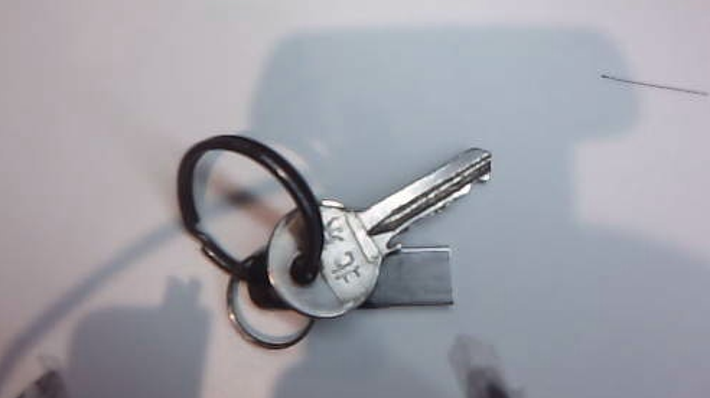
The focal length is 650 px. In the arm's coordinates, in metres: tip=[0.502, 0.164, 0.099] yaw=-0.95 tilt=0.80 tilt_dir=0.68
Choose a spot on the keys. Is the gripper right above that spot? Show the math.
Keys: pixel (328, 244)
Where the gripper would land: (302, 348)
Offset right in the picture: about 0.006 m
Offset up in the picture: about 0.022 m
Picture right, in the arm's axes = (cos(yaw), sin(yaw)) = (cos(-0.95), sin(-0.95)) = (0.582, -0.813)
Picture up, in the arm's axes = (-sin(yaw), cos(yaw)) = (0.813, 0.582)
Move = offset right * picture right + offset up * picture up = 0.006 * (0.582, -0.813) + 0.022 * (0.813, 0.582) = (0.021, 0.008) m
Target = tip + move = (0.502, 0.164) + (0.021, 0.008) = (0.523, 0.172) m
Length of the move = sqrt(0.021^2 + 0.008^2) = 0.022 m
Lined up (within 0.02 m)? 0.022 >= 0.02, so no
